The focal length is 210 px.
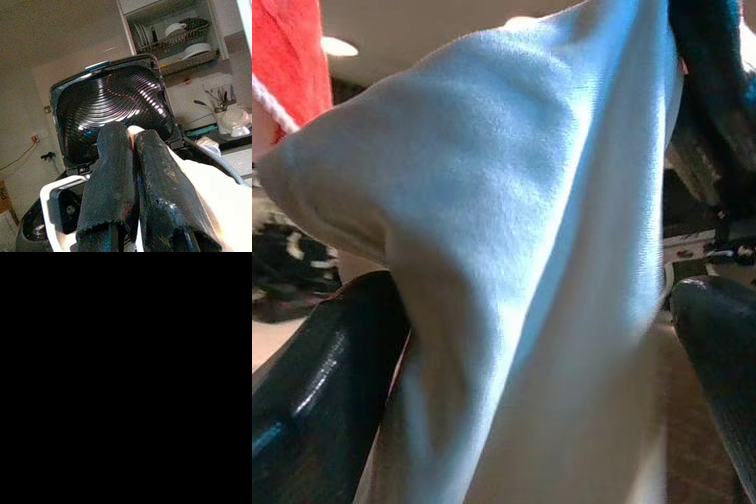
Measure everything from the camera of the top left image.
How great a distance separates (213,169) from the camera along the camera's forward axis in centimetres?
13.9

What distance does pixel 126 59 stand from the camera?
2.858 ft

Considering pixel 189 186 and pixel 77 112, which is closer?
pixel 189 186

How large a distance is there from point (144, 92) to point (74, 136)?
1.103ft

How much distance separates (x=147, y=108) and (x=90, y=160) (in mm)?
320

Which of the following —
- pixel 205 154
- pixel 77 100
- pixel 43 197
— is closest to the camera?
pixel 43 197

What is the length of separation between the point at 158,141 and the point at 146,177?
0.078 feet

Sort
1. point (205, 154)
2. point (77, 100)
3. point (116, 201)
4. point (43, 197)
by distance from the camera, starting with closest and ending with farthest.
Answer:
1. point (116, 201)
2. point (43, 197)
3. point (205, 154)
4. point (77, 100)

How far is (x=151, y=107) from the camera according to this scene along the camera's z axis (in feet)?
2.739

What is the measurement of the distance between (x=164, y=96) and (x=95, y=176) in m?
0.809

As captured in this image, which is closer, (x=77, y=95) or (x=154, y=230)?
(x=154, y=230)

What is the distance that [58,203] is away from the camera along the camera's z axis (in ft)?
0.583

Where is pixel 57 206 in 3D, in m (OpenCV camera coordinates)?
(-0.058, 0.068, 0.178)

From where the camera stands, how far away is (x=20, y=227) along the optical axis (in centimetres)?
59.6

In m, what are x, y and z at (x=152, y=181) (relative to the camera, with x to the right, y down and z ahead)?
(0.008, 0.016, 0.063)

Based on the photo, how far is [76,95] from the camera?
35.28 inches

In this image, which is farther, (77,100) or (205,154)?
(77,100)

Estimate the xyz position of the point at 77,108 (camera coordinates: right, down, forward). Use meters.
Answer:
(-0.202, -0.074, 0.883)

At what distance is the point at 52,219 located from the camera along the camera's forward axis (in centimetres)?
18.0

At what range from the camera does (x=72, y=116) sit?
882 millimetres

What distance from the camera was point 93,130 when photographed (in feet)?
2.797

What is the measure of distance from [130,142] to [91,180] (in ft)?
0.082

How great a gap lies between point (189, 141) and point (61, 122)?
52.5cm
